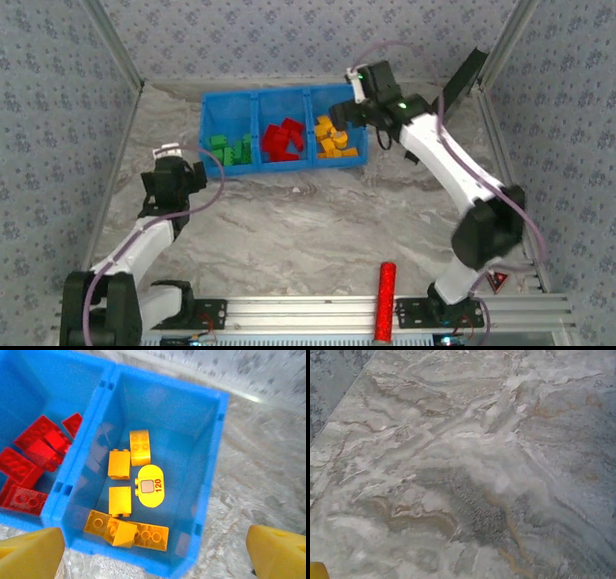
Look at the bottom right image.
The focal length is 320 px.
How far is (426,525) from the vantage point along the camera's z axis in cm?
23.3

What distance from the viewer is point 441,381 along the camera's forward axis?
30.9 centimetres

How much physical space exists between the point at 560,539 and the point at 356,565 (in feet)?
0.466

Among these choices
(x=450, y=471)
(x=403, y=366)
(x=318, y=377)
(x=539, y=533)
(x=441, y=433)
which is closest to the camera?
(x=539, y=533)

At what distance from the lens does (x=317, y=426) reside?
0.369 metres

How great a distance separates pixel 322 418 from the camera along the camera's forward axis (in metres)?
0.375

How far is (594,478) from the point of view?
226 millimetres

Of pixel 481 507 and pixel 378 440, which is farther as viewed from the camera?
pixel 378 440

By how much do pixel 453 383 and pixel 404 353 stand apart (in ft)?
0.256

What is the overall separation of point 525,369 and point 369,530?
0.650 feet

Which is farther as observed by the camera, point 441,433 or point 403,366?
point 403,366

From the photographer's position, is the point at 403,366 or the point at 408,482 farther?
the point at 403,366

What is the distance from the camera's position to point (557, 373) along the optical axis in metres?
0.287

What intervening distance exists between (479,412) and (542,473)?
0.271 ft

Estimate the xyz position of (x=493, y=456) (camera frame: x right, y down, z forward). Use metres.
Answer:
(0.024, -0.007, 0.253)

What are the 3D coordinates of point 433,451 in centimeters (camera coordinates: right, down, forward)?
(-2.4, -1.1, 26.7)

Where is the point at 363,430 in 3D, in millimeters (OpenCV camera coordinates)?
(-91, -31, 294)

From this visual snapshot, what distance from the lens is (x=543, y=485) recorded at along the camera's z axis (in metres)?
0.231

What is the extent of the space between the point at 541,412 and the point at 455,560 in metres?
0.140

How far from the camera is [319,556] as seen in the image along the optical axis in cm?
23.6

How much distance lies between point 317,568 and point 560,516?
166 millimetres

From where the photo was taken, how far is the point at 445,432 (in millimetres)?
275

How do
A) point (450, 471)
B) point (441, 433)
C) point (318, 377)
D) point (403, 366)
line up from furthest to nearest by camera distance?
point (318, 377) > point (403, 366) > point (441, 433) > point (450, 471)
